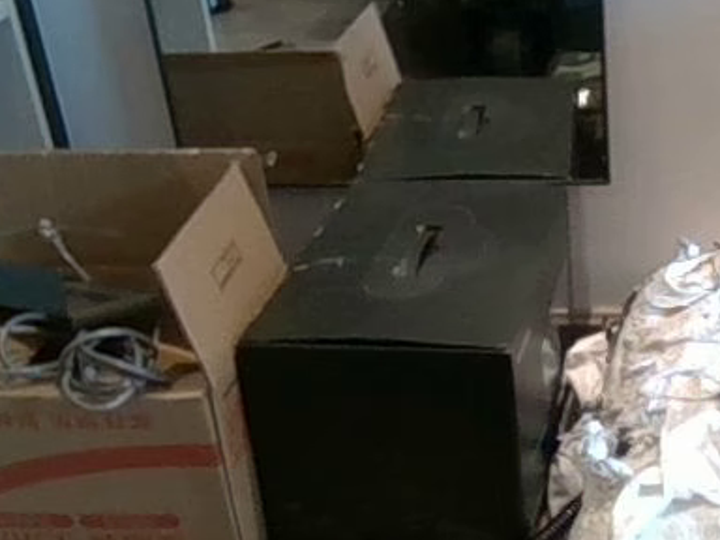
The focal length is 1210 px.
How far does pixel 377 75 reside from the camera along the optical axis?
1.68 meters

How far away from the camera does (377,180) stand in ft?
4.71

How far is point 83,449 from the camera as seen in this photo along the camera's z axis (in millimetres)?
1142

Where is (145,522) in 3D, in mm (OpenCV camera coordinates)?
(-189, 234, 1170)

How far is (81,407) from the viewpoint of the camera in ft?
3.60

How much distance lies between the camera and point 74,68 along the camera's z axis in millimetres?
1493

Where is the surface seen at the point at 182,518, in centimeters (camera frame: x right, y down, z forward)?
(-15.5, 22.9, 115.9)

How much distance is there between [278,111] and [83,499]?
0.59 m

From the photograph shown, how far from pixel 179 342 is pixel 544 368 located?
0.34 meters

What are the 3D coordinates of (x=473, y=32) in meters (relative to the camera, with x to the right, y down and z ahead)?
(0.225, -0.450, 2.381)

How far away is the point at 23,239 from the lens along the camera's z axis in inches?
53.18

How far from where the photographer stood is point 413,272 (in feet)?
3.97

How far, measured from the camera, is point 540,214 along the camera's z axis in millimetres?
1305

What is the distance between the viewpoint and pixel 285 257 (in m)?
1.42
